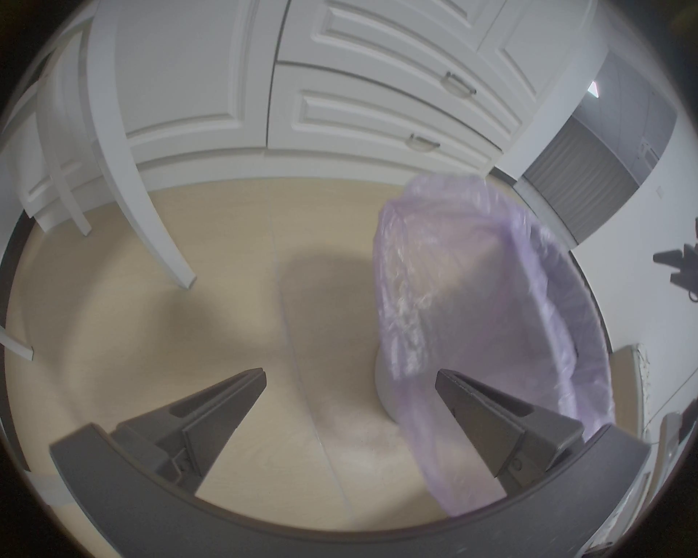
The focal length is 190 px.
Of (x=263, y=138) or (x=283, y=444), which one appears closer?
(x=283, y=444)

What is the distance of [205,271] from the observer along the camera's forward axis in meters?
0.261

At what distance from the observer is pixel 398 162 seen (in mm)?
478

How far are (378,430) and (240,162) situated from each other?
576 mm

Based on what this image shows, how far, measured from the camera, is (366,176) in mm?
507

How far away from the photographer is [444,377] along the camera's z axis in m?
0.082

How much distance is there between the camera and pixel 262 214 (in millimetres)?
353

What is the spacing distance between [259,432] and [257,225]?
0.340 meters

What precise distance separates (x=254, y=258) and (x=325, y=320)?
16.1 cm

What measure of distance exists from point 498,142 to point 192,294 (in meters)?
0.931

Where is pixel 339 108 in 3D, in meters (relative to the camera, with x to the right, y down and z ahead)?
(-0.020, -0.359, 0.307)

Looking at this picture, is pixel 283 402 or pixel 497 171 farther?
pixel 497 171

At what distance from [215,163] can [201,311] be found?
0.332m

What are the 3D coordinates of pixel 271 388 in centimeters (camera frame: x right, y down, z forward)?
(-10.1, 14.1, 21.4)

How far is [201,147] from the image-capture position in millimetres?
274

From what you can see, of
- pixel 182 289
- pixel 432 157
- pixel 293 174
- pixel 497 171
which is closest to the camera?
pixel 182 289

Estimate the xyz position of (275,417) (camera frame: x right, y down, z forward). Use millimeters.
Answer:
(-93, 174, 196)

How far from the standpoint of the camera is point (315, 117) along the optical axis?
0.314 m

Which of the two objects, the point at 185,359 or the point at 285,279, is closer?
the point at 185,359

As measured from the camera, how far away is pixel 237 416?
6.4 centimetres

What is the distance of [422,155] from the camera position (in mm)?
471

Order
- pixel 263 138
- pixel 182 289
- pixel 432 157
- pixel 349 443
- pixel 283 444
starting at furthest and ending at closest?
1. pixel 432 157
2. pixel 263 138
3. pixel 182 289
4. pixel 349 443
5. pixel 283 444

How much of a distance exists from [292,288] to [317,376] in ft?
0.454
